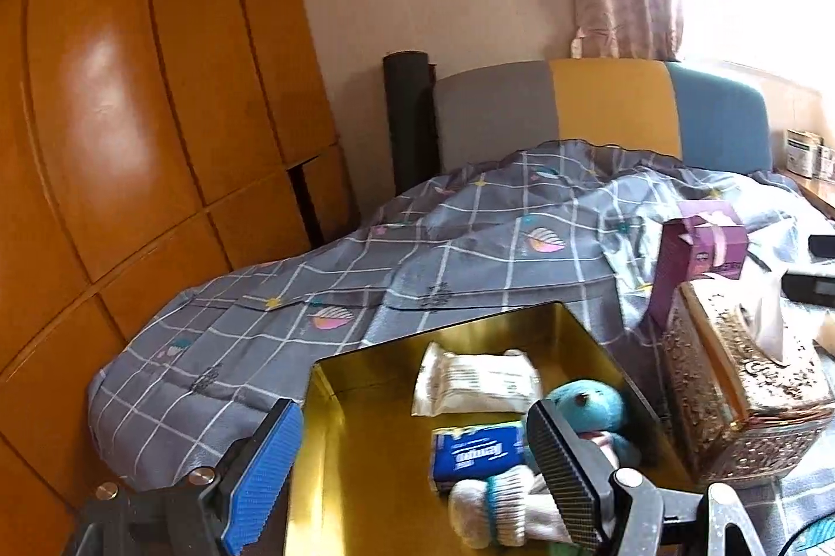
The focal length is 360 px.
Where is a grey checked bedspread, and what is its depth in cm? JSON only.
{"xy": [557, 221], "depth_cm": 59.0}
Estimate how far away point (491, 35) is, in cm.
101.0
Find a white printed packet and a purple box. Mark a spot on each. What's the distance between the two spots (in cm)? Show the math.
White printed packet: pixel (452, 382), depth: about 32.0 cm
Purple box: pixel (707, 239), depth: about 26.9 cm
Gap across the image: about 29.2 cm
Depth gap = 32.0 - 26.9 = 5.1 cm
Total distance = sqrt(gap across the image^2 + depth gap^2) = sqrt(29.2^2 + 5.1^2) = 29.6 cm
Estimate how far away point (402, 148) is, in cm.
117.1
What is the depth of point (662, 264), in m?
0.337
